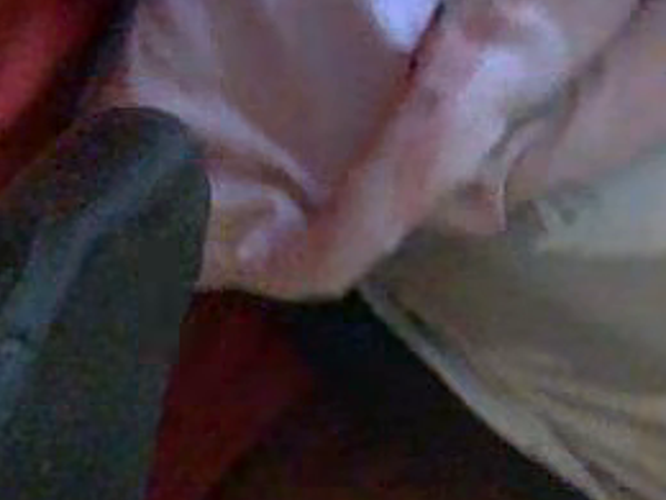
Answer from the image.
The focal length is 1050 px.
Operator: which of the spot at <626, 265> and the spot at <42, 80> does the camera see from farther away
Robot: The spot at <42, 80>
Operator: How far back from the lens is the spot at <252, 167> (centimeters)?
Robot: Approx. 39.1 cm
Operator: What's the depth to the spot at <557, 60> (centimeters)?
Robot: Approx. 31.9 cm
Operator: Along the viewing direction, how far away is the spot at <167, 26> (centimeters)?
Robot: Approx. 40.2 cm
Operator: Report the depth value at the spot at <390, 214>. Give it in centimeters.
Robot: Approx. 33.2 cm
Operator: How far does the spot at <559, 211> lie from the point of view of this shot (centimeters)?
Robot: Approx. 36.5 cm
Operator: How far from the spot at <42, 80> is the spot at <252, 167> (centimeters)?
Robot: Approx. 9.3 cm
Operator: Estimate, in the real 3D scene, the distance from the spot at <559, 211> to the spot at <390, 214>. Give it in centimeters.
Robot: Approx. 7.0 cm
